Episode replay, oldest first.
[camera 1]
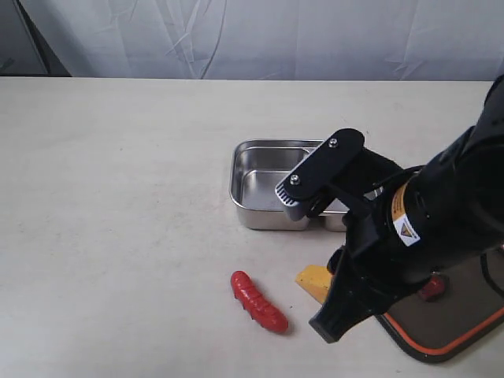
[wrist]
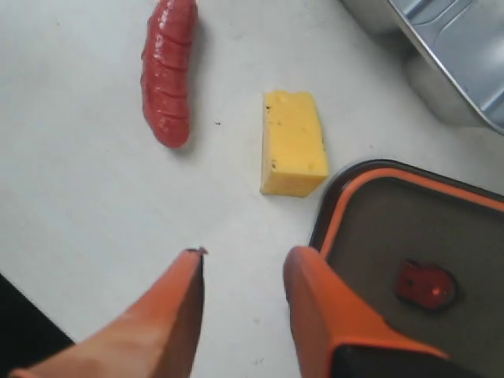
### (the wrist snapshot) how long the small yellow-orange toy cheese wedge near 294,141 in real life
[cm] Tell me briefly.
Approximately 6.9 cm.

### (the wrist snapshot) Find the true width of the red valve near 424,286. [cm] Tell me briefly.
Around 3.2 cm, I'd say.

